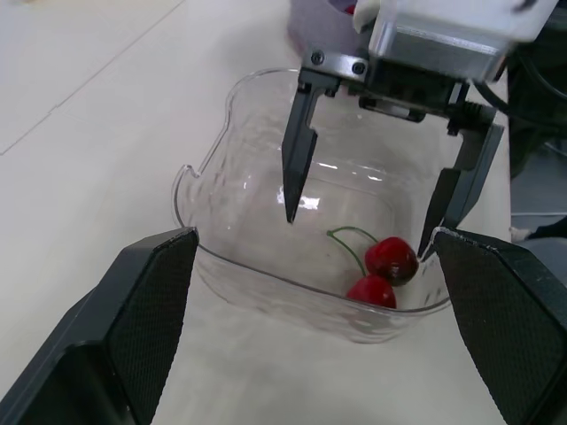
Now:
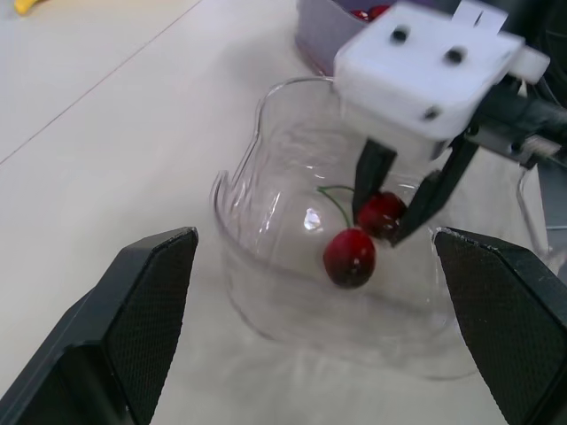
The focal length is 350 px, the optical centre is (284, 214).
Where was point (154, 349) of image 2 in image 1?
on the gripper
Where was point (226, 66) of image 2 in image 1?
[218, 50]
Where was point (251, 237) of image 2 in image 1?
[224, 214]
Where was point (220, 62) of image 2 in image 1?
[213, 46]
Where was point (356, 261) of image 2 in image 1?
moved
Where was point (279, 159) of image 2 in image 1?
[258, 141]
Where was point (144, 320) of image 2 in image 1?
on the gripper
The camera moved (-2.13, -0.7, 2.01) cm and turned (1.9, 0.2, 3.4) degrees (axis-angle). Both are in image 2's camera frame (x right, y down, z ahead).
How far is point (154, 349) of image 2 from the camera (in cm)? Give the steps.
Match in image 1: it moves with the camera, so can't triangulate
Estimated depth ≈ 6.8 cm
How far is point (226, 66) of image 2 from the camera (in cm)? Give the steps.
Match in image 1: (218, 50)
Lens distortion: small
With the camera's turn undone = (218, 50) rotated by (-1.9, -0.2, -3.4) degrees = (209, 68)
Disparity in x = 209 − 226 = -17 px
Pixels from centre = 209 − 284 = -75 px
Depth = (focal length × move right − pixels from centre × move ahead) / disparity = (350 × (-2.13) − (-75) × 2.01) / (-17) = (-745.5 − (-150.75)) / (-17) = -594.75 / (-17) = 35.0 cm
